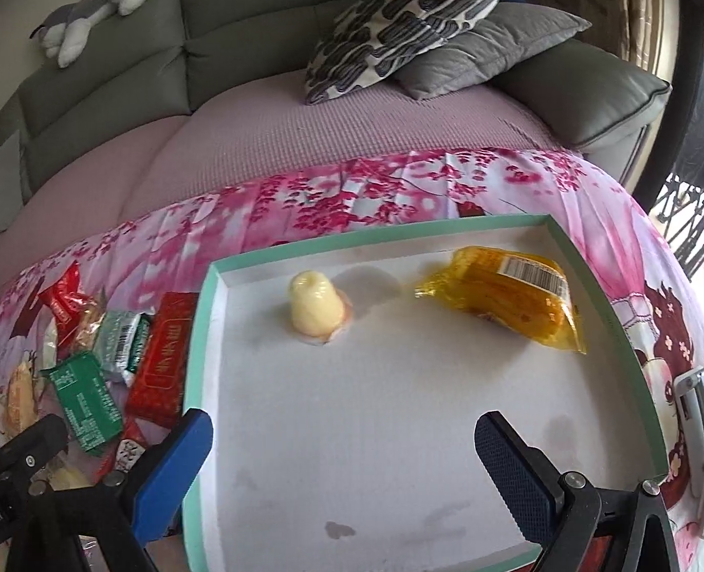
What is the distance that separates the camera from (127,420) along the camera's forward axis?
6.88 inches

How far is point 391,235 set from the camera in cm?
24.1

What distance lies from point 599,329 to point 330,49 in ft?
1.745

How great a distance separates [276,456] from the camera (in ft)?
0.545

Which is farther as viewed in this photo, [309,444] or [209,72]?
[209,72]

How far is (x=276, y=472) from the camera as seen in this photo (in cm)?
16.0

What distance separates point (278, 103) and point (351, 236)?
0.396 metres

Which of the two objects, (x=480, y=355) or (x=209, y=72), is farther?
(x=209, y=72)

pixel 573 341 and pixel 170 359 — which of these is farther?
pixel 170 359

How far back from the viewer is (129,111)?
67.6 cm

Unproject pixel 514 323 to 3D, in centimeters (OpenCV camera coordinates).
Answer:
(10.3, 2.2, 18.1)

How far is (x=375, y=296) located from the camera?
232mm

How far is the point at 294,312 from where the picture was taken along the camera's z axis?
8.06 inches

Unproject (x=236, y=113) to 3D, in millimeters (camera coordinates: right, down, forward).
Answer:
(-210, -329, 500)

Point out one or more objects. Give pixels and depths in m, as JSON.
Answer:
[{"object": "yellow wrapped snack", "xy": [511, 296], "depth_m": 0.177}, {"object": "mauve cover", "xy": [284, 127], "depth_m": 0.419}, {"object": "pale jelly cup", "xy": [315, 307], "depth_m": 0.198}]

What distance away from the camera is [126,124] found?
69.5 centimetres

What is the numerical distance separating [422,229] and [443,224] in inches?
0.69

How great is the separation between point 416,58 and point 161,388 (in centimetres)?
56.2
